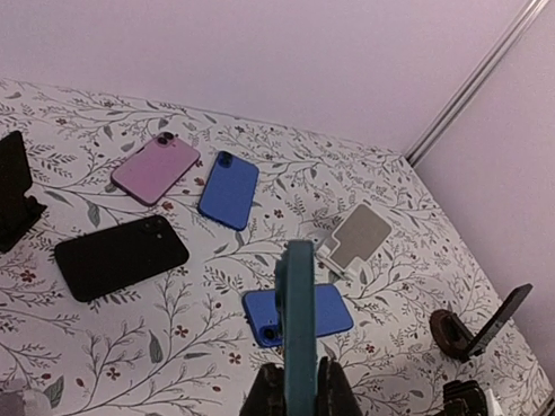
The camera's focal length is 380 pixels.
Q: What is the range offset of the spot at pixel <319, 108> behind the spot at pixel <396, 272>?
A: 14.7 cm.
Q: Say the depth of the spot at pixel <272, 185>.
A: 61.4 cm.
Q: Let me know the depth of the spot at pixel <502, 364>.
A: 57.7 cm.
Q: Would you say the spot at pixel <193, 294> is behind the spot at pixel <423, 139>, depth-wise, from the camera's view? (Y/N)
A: N.
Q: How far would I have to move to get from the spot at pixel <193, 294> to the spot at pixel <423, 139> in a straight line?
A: 77.3 cm.
